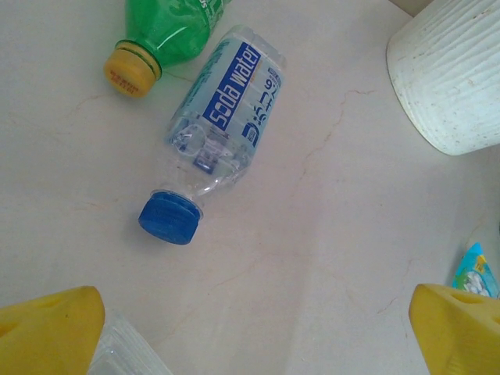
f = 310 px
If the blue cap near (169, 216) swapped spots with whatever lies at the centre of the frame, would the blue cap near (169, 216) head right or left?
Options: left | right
right
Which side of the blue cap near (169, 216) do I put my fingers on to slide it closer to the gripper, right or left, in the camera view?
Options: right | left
left
